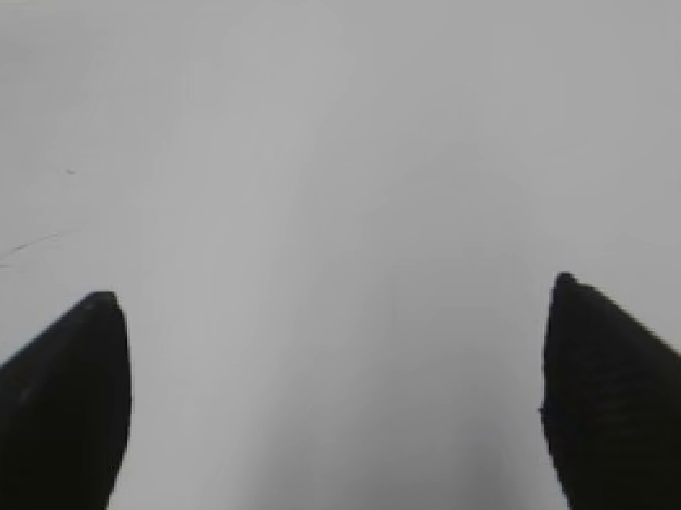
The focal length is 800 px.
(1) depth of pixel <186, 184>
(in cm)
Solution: ~40.4 cm
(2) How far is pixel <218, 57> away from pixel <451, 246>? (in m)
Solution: ~0.172 m
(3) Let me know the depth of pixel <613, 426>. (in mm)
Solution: ~99 mm
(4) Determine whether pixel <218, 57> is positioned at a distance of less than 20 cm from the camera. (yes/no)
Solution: no
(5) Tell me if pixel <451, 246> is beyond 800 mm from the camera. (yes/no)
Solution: no
